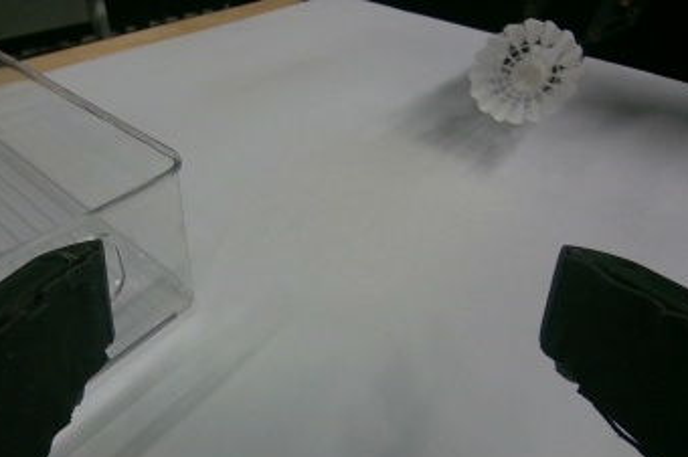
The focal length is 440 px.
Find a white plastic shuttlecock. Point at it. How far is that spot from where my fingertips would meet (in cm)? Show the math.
Where the fingertips would meet: at (322, 272), depth ~ 11.4 cm
White plastic shuttlecock: at (527, 69), depth ~ 29.6 cm
Ahead = object depth - fingertip depth = 29.6 - 11.4 = 18.2 cm
Right of the fingertips ~ 15.4 cm
Down from the fingertips ~ -12.5 cm
Distance = sqrt(ahead**2 + right**2 + down**2) = sqrt(18.2**2 + 15.4**2 + (-12.5)**2) = 26.9 cm
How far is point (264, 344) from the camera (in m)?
0.198
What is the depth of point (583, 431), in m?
0.175
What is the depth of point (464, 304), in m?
0.222
